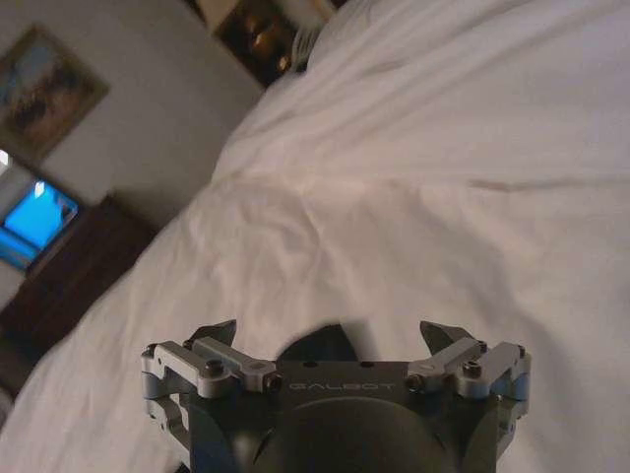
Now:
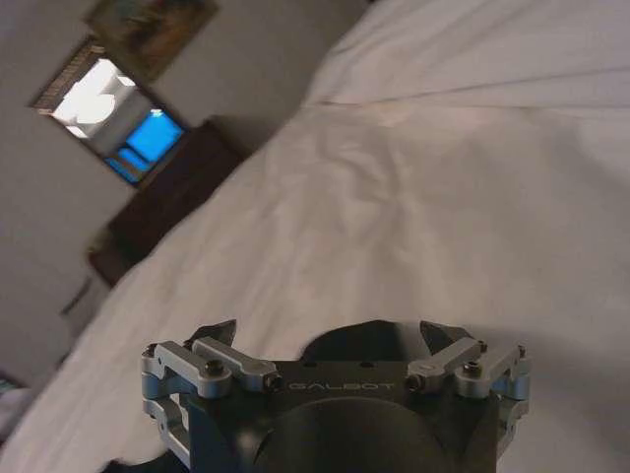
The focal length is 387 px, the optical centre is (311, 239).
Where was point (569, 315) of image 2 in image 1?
[428, 294]
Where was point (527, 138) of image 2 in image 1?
[395, 200]
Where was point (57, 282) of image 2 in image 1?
out of view
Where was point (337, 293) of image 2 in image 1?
[292, 316]
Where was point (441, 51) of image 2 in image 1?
[334, 145]
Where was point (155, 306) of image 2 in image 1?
[100, 379]
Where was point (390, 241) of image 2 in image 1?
[323, 275]
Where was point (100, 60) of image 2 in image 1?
out of view
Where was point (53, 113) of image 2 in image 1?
out of view
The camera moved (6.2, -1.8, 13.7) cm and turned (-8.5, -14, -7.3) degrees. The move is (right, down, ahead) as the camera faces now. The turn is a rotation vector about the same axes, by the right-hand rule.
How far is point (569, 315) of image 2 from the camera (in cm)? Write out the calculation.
In image 1: (428, 294)
Lens distortion: small
Corrected for the turn = (428, 294) rotated by (8.5, 14, 7.3) degrees = (534, 261)
Disparity in y = 261 - 315 = -54 px
Pixels from centre = 261 - 239 = 22 px
Depth = (focal length * move down - pixels from centre * move ahead) / disparity = (387 * (-1.8) - 22 * 13.7) / (-54) = (-696.6 - 301.4) / (-54) = -998 / (-54) = 18.5 cm
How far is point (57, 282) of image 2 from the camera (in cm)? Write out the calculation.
In image 1: out of view, so can't triangulate
Estimated depth: about 341.4 cm
